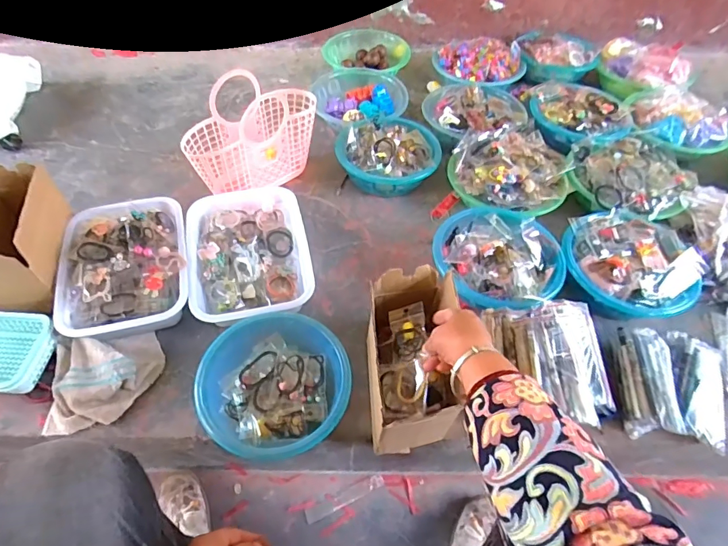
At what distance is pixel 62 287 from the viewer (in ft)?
2.442

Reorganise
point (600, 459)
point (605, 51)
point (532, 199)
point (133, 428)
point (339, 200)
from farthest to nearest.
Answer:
point (605, 51) > point (339, 200) > point (532, 199) > point (133, 428) > point (600, 459)

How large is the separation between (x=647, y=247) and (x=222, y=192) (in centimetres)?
81.5

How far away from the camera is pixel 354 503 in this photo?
32.05 inches

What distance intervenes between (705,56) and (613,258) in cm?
118.4

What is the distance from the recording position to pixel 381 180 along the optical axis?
3.190ft

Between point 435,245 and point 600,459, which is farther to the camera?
point 435,245

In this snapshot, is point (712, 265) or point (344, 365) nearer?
point (344, 365)

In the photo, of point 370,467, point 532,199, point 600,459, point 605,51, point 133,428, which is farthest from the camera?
point 605,51

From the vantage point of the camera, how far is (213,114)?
0.901 meters

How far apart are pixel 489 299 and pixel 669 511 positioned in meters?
0.510

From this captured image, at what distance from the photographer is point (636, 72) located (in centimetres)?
125.6

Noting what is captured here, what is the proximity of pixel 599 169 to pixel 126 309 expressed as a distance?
0.956 meters

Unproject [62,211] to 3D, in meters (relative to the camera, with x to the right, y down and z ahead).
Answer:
(-0.550, -0.111, 0.803)

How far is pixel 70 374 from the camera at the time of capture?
689mm

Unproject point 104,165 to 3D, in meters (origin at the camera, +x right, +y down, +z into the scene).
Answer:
(-0.605, -0.250, 1.032)

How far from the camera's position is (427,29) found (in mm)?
1417

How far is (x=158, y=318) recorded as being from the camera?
0.750m

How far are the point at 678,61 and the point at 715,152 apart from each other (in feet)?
1.024

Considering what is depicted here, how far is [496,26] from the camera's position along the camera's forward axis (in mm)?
1419

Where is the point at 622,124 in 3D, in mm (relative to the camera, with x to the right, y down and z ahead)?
(596, -345, 1106)

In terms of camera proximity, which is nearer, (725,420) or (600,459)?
(600,459)

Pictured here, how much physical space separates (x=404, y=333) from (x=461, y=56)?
0.933 m
